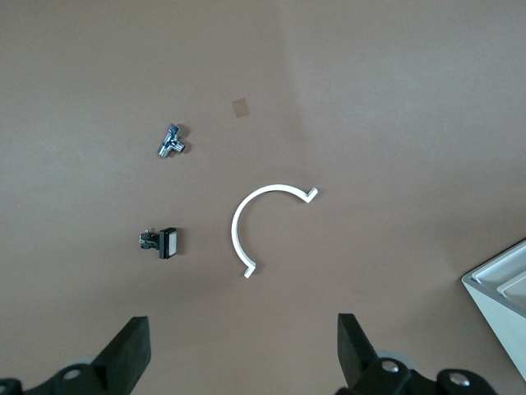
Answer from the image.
Aligning the fingers with the white curved strip @ (283,188), as seen in the wrist camera, takes a vertical move of 5 centimeters up.
Centering the tool tip on the white curved strip @ (283,188) calls for a sideways translation of 4 centimeters to the right.
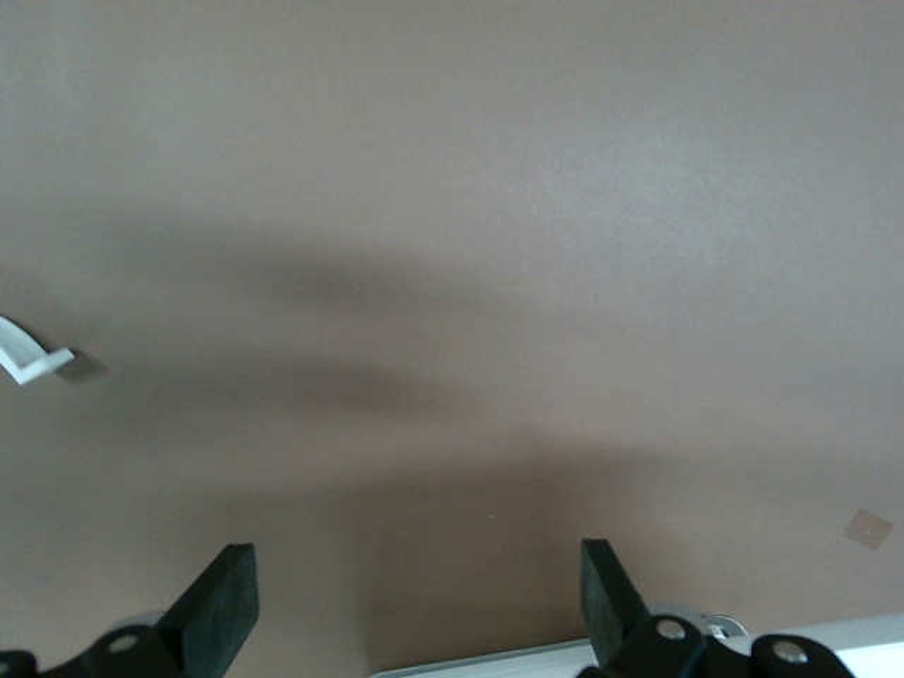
Aligning the fingers with the white clip, as seen in the wrist camera, takes a vertical move of 4 centimeters up.
Centering the tool tip on the white clip calls for a sideways translation of 27 centimeters to the left.
